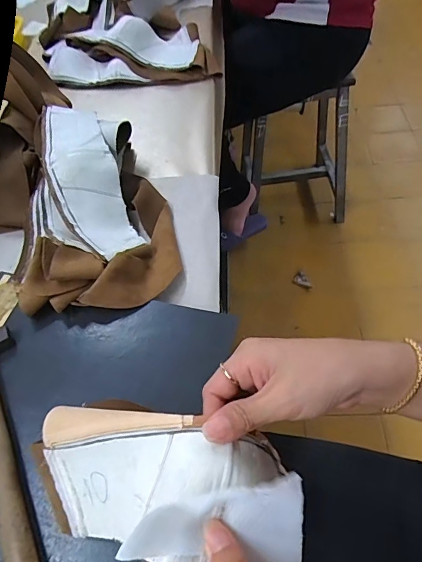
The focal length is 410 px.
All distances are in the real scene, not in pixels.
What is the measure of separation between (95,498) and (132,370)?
0.449 feet

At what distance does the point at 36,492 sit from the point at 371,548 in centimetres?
32.0

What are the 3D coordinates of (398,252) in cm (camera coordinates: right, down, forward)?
(61.8, -9.3, 133.6)

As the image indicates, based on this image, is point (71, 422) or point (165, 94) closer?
point (71, 422)

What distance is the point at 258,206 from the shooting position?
1401 millimetres

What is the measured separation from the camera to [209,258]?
1.676 feet

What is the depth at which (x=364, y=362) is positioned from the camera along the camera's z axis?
26.0cm

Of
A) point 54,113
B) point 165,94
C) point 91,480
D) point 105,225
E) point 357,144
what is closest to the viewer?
point 91,480

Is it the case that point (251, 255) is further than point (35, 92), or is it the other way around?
point (251, 255)

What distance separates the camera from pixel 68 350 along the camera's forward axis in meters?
0.428

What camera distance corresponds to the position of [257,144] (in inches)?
48.43

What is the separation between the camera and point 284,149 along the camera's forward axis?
1.624m

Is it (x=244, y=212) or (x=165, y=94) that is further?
(x=244, y=212)

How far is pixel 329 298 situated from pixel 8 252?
0.990m

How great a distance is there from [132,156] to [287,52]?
0.621m

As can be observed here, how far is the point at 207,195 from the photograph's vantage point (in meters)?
0.558

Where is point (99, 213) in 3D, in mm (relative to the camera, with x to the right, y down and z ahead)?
(-142, -86, 516)

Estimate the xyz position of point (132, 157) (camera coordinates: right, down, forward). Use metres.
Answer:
(-0.123, -0.194, 0.636)

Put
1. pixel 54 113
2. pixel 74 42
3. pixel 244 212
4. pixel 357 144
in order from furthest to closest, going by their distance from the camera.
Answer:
pixel 357 144 → pixel 244 212 → pixel 74 42 → pixel 54 113

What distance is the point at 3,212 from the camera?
1.860 ft

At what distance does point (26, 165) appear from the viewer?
0.582 m

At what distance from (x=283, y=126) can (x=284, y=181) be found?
206mm

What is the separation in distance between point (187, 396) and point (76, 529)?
14.6 centimetres
